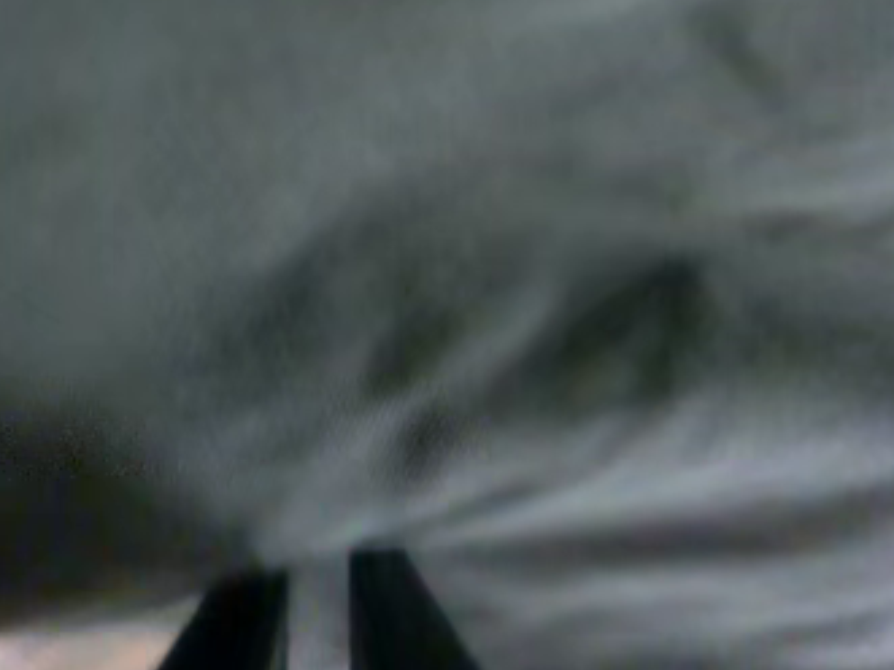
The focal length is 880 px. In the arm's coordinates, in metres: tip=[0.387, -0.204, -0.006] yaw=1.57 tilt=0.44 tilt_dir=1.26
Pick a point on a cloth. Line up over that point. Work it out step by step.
Cloth: pixel (176, 176)
Spot straight below the gripper: (302, 536)
Error right in the image ≈ -0.008 m
Error up in the image ≈ 0.042 m
Image right, in the arm's axes = (cos(yaw), sin(yaw)) = (cos(1.57), sin(1.57)) = (0.001, 1.000)
Image up, in the arm's axes = (-sin(yaw), cos(yaw)) = (-1.000, 0.001)
Move = error right · image right + error up · image up = -0.008 · (0.001, 1.000) + 0.042 · (-1.000, 0.001) = (-0.042, -0.008) m
Target = tip + move = (0.387, -0.204) + (-0.042, -0.008) = (0.345, -0.212) m
Distance to move = √((-0.042)² + (-0.008)²) = 0.043 m
Lined up already (within 0.02 m)? 0.043 ≥ 0.02, so no
